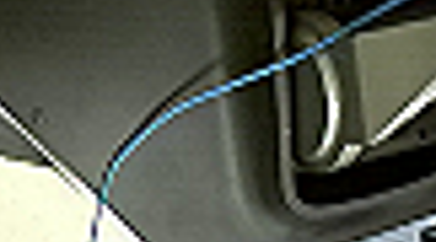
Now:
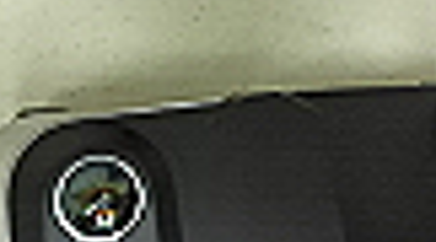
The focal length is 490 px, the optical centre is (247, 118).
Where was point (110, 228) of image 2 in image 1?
out of view
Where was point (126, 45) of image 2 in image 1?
out of view
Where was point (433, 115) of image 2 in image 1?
out of view
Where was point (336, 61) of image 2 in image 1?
out of view
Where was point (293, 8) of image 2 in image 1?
out of view
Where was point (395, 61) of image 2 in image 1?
out of view
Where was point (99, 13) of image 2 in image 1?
out of view
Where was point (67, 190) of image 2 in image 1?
out of view
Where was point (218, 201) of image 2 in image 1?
out of view
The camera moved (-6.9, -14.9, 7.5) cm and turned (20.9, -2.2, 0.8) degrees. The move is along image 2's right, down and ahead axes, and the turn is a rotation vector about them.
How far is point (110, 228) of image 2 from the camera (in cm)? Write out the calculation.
In image 1: out of view, so can't triangulate
Depth ≈ 29.8 cm
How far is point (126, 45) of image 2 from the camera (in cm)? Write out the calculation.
In image 1: out of view, so can't triangulate
Depth ≈ 61.7 cm
